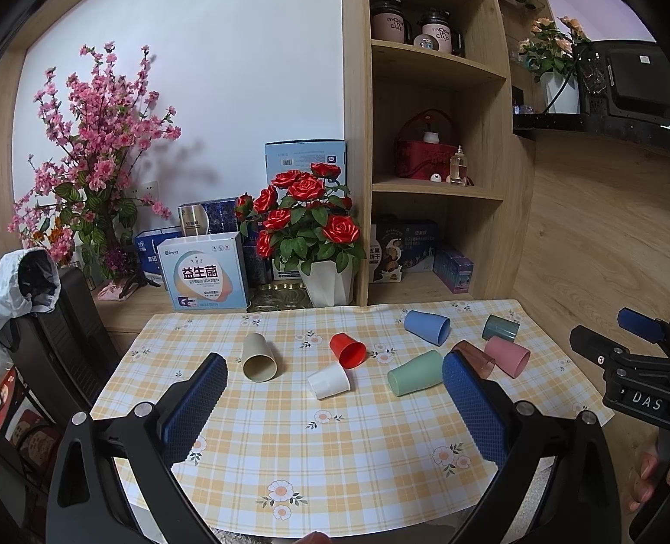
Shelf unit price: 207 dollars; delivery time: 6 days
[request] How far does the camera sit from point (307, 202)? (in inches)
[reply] approximately 22.6 inches
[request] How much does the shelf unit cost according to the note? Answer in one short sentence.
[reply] The shelf unit costs 207 dollars.
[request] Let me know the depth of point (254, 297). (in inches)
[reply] approximately 34.4 inches
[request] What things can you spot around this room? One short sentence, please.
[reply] I can see a table with a checked cloth, scattered cups, pink blossoms, red roses, several boxes and wooden shelves.
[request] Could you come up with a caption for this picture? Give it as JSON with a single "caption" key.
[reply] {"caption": "Colourful cups scattered across a checked tablecloth, with bright flowers behind"}
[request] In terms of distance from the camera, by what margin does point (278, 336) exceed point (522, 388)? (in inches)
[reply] approximately 8.3 inches
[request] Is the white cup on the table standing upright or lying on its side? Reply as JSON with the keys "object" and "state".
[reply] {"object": "white cup", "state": "lying on its side"}
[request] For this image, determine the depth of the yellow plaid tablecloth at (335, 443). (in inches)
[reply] approximately 15.1 inches
